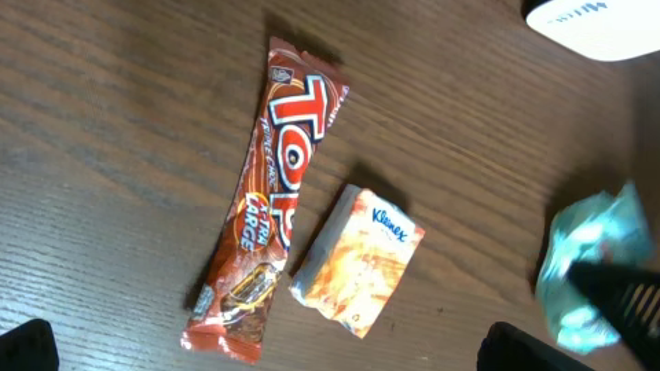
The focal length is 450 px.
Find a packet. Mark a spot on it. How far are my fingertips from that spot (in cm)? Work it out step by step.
Where the fingertips would meet: pixel (260, 348), depth ~ 9.5 cm
Packet: pixel (305, 92), depth ~ 22.3 cm
Forward = object depth - fingertip depth = 22.3 - 9.5 = 12.8 cm
Right of the fingertips ~ 2.1 cm
Down from the fingertips ~ -8.3 cm
Distance = sqrt(forward**2 + right**2 + down**2) = sqrt(12.8**2 + 2.1**2 + (-8.3)**2) = 15.4 cm
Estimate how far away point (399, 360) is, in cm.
30.5
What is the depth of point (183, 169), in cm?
24.6
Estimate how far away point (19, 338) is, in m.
0.09
